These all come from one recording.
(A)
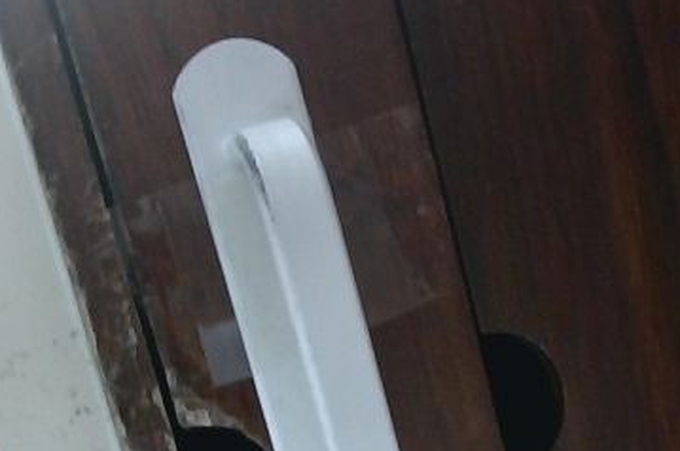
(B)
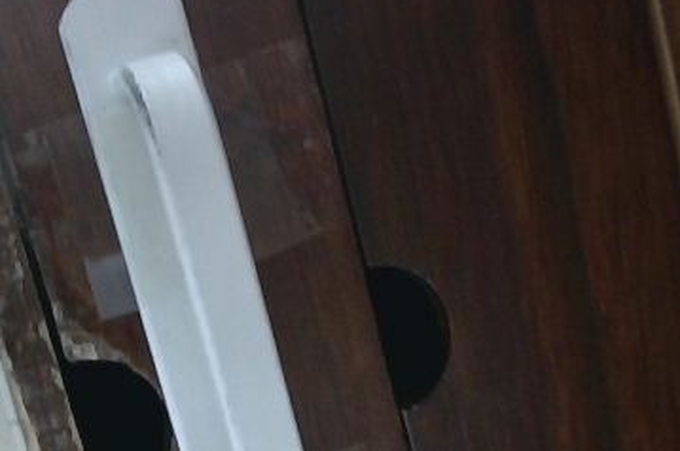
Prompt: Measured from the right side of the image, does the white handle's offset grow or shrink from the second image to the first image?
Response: Shrink.

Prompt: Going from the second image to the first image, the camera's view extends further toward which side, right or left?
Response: Left.

